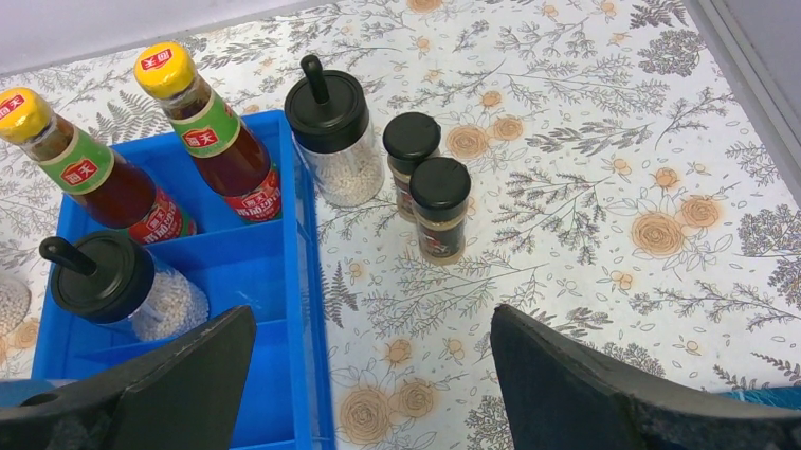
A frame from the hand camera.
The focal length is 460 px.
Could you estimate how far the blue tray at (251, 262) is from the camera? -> 41.7 centimetres.
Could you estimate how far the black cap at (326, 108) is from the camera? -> 33.7 centimetres.
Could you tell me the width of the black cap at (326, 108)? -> 6.6 centimetres.
